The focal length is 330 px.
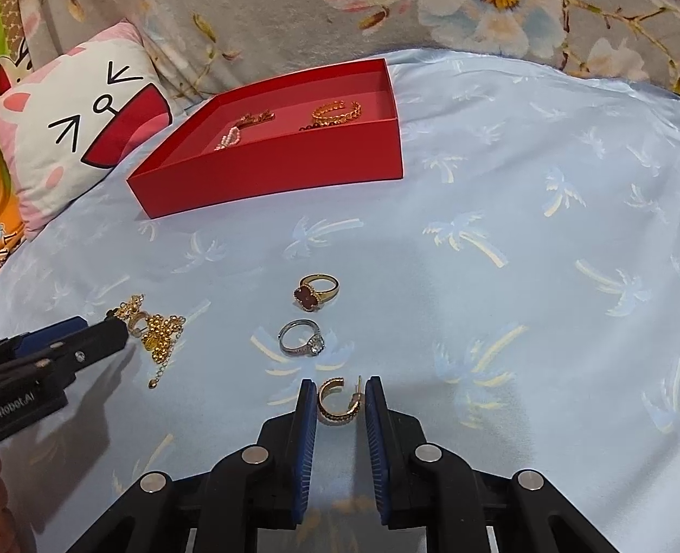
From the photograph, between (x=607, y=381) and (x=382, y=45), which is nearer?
(x=607, y=381)

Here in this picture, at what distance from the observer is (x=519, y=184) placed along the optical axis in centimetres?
21.5

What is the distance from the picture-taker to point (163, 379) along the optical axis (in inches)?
6.02

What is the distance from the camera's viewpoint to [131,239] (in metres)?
0.271

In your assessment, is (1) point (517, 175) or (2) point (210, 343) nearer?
(2) point (210, 343)

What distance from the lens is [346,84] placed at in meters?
0.400

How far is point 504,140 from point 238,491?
321mm

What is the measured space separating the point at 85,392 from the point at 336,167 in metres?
0.233

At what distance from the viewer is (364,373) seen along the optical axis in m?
0.138

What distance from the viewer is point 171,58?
507 millimetres

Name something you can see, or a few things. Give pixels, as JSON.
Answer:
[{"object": "gold hoop earring", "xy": [338, 405]}, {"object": "silver ring", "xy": [302, 338]}, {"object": "red-stone ring", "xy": [316, 291]}]

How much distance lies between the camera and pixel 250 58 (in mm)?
495

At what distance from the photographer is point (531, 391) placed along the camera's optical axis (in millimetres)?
115

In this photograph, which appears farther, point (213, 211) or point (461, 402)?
point (213, 211)

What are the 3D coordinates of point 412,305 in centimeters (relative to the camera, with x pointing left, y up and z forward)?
(-3.5, -1.4, 15.9)

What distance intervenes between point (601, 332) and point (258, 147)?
24.7 cm

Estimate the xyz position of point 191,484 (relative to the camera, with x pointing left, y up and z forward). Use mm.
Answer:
(34, -47, 60)

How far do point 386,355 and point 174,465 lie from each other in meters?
0.109
